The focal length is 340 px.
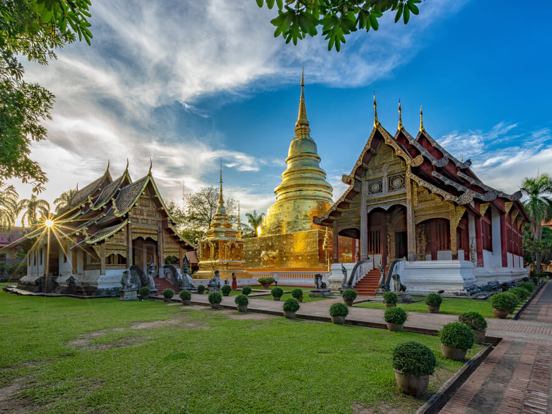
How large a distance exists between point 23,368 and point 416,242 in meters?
16.0

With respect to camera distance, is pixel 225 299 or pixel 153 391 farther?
pixel 225 299

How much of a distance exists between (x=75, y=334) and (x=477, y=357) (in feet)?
25.8

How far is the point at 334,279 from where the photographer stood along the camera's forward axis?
17.5m

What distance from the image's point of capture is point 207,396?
12.5 ft

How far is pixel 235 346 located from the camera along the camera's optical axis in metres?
6.07

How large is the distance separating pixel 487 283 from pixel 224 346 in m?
15.7

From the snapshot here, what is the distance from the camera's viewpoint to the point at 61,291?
61.0 ft

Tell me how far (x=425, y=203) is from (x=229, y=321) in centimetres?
1128

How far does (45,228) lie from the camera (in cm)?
2001

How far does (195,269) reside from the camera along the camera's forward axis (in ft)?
137

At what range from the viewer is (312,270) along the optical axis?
2618cm

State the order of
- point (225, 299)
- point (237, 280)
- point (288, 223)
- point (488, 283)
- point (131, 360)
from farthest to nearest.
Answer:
point (288, 223), point (237, 280), point (488, 283), point (225, 299), point (131, 360)

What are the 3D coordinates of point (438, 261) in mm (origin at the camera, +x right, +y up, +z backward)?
(7210, -2420, -14854)

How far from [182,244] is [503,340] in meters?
16.4

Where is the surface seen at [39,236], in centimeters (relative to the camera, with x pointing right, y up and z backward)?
(-1366, -168, -1943)

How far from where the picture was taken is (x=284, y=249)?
29.0 metres

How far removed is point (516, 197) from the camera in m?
18.4

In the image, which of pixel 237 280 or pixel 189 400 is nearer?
pixel 189 400

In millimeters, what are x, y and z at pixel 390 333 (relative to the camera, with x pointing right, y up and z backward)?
(2439, -2703, -7157)

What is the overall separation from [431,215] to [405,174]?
2.38 m

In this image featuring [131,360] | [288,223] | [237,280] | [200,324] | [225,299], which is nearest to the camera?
[131,360]
